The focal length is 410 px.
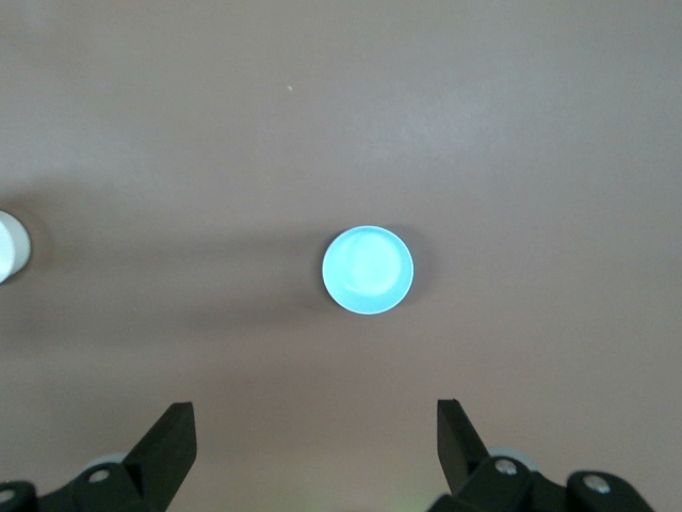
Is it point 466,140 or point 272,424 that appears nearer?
point 466,140

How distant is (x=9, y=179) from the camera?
59.9 centimetres

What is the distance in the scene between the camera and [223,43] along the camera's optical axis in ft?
1.78

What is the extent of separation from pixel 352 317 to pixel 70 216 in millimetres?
442

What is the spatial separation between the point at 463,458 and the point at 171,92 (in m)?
0.59

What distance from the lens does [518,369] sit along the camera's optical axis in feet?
1.99

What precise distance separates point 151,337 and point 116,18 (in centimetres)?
45.1

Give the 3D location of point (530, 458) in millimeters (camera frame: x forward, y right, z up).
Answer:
(630, 287, -309)

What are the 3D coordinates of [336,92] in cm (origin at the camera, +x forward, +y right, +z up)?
(54.5, -1.0, 21.9)

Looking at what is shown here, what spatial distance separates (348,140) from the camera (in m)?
0.56

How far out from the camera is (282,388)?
0.64 m

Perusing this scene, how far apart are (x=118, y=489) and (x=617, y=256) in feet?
2.09

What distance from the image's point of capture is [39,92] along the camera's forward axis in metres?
0.57

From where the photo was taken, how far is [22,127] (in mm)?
582

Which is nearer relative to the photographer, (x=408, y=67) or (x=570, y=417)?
(x=408, y=67)

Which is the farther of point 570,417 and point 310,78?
point 570,417

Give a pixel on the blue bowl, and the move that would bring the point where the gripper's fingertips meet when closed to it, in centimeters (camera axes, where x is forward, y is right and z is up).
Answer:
(367, 271), offset (41.9, 4.4, 4.0)

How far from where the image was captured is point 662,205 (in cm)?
54.5
